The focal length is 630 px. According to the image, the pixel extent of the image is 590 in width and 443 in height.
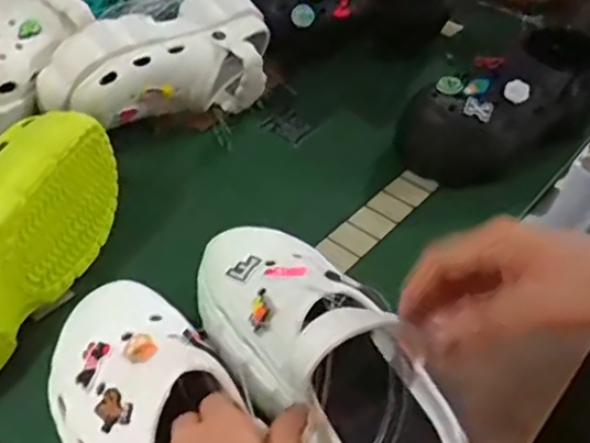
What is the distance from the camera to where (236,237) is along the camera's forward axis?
482mm

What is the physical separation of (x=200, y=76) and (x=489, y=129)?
1.008 ft

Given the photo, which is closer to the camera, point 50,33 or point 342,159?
point 50,33

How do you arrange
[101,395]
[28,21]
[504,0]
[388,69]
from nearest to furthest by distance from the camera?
[101,395] → [28,21] → [388,69] → [504,0]

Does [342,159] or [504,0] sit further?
[504,0]

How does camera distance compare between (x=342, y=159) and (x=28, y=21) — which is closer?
(x=28, y=21)

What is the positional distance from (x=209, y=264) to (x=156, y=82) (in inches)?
10.42

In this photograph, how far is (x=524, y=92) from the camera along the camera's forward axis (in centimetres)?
68.3

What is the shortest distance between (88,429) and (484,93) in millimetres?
512

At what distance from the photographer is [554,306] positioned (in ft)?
1.01

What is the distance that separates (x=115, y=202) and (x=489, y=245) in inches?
14.19

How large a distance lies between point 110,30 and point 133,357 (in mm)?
378

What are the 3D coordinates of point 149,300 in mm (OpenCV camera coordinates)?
(-101, 55, 430)

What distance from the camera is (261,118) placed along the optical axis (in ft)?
2.43

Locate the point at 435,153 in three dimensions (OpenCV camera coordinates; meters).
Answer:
(0.152, -0.074, 0.691)

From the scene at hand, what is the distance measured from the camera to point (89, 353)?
392 millimetres

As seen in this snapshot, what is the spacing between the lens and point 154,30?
2.182 feet

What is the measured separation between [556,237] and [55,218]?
36.4 centimetres

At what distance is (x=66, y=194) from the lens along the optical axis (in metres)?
0.50

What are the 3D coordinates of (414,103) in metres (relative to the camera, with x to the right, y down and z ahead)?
(0.125, -0.124, 0.668)

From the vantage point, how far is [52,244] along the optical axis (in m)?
0.50

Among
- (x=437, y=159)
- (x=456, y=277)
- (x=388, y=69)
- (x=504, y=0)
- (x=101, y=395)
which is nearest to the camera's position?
(x=456, y=277)

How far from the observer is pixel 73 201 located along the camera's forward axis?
0.51m
